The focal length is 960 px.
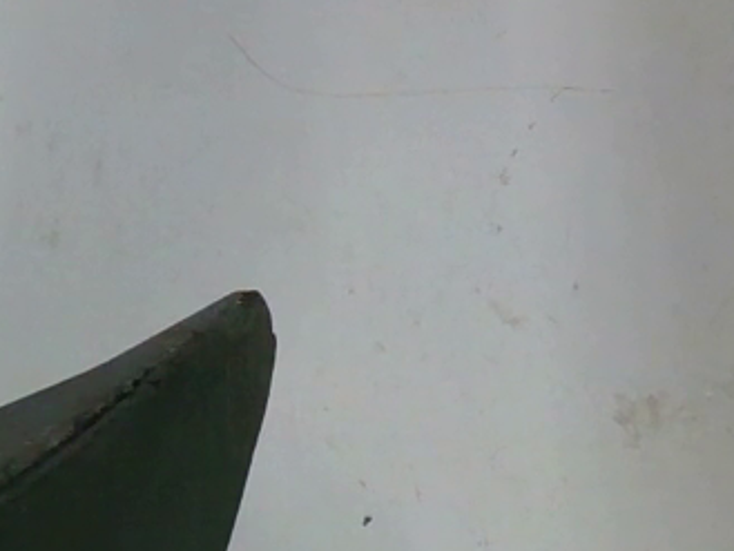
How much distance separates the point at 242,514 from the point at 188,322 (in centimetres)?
23.2

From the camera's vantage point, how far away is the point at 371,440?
36.2 centimetres

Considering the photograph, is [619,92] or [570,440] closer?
[570,440]

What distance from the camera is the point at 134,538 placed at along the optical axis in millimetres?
111

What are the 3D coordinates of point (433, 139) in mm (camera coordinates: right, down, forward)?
(29, -57, 401)

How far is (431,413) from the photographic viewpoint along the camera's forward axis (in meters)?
0.36

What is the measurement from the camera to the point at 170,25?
1.357 feet

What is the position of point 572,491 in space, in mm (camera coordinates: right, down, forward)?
(77, 81, 357)

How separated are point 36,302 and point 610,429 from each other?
21.4cm

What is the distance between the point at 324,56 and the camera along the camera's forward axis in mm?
412

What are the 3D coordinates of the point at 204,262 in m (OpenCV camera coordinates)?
(-0.059, -0.006, 0.382)

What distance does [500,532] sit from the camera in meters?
0.35

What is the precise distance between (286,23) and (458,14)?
74mm

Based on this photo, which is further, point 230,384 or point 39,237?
point 39,237

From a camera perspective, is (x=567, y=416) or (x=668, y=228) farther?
(x=668, y=228)

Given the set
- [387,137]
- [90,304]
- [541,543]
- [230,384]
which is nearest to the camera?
[230,384]

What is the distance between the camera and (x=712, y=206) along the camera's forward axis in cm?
39.5

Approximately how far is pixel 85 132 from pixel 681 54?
0.26 m

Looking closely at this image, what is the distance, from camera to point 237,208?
0.39 metres

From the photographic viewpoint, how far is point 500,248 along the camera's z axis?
387 mm

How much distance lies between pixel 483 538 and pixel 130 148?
0.20 metres

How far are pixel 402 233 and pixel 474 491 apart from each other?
0.10 m

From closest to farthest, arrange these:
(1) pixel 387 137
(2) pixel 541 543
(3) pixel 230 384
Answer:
1. (3) pixel 230 384
2. (2) pixel 541 543
3. (1) pixel 387 137
